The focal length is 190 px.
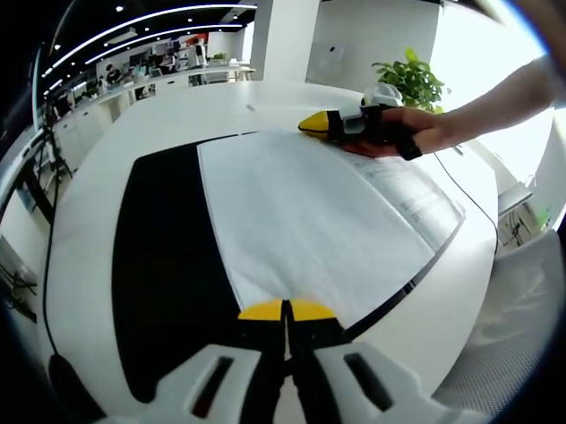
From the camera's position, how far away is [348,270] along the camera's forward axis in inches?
5.55

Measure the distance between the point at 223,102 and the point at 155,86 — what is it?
1883 mm

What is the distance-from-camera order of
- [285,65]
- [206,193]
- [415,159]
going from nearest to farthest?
[206,193] < [415,159] < [285,65]

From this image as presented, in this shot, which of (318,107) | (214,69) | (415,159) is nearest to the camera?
(415,159)

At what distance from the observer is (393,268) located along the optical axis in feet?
0.469

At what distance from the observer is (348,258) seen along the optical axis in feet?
0.490

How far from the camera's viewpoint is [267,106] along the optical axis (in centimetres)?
44.6

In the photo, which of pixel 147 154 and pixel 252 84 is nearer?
pixel 147 154

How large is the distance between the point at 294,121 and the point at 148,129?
0.337 meters

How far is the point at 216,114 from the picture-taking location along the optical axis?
38.1cm

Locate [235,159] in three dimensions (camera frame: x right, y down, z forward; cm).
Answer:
(-6.3, -6.9, 23.7)

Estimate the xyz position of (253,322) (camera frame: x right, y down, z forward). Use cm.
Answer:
(-1.5, 5.6, 8.4)

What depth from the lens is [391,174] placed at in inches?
9.71

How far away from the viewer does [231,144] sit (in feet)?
0.874

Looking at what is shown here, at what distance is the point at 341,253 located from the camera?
0.152 meters

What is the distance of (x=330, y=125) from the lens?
0.262 metres

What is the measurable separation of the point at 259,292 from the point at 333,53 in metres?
3.535

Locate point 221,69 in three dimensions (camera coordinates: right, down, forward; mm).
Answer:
(-803, -1854, 1844)

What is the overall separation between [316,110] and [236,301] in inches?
20.01

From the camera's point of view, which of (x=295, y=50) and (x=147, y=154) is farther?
(x=295, y=50)

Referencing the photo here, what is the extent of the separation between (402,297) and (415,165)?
0.284m

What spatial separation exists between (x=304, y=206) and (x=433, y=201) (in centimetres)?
20.4

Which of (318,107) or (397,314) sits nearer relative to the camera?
(397,314)
